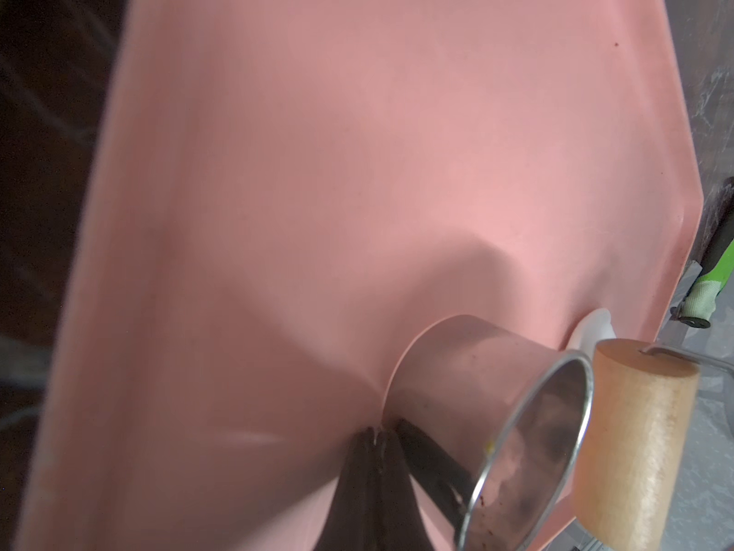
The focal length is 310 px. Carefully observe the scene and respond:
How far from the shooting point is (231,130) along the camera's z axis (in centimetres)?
5.5

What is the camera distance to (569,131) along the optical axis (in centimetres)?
11.7

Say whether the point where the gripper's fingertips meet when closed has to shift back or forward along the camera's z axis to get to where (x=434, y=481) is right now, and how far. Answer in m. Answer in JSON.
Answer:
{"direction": "back", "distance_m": 0.018}

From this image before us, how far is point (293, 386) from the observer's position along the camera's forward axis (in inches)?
3.01

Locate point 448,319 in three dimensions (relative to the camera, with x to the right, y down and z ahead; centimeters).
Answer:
(2.8, 1.4, 10.3)

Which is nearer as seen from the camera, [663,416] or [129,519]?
[129,519]

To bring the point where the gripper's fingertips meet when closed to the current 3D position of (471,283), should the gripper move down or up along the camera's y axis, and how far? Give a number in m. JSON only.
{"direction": "up", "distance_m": 0.048}

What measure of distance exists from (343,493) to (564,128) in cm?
13.3

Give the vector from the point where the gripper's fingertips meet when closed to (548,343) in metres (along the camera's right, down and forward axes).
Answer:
(0.093, -0.017, 0.065)

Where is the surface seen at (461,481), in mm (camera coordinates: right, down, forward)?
(22, 45, 72)

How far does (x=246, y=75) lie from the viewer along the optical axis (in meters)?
0.054

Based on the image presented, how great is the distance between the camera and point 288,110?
0.194 ft

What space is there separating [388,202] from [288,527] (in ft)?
0.291

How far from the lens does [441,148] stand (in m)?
0.082

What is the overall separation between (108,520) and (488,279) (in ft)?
0.375

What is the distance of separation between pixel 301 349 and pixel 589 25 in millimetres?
142

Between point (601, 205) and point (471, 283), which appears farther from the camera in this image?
point (601, 205)

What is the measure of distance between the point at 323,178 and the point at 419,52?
0.036 m

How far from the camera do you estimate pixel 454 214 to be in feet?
0.300

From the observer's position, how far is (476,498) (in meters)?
0.070

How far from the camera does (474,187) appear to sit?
0.307ft

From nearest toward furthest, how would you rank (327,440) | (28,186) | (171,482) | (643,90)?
(28,186) → (171,482) → (327,440) → (643,90)

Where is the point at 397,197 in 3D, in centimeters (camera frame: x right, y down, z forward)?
(0.8, -1.9, 7.8)

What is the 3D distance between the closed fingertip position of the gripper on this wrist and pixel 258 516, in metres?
0.035

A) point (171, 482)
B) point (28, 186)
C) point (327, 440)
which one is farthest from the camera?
point (327, 440)

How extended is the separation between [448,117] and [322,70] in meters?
0.036
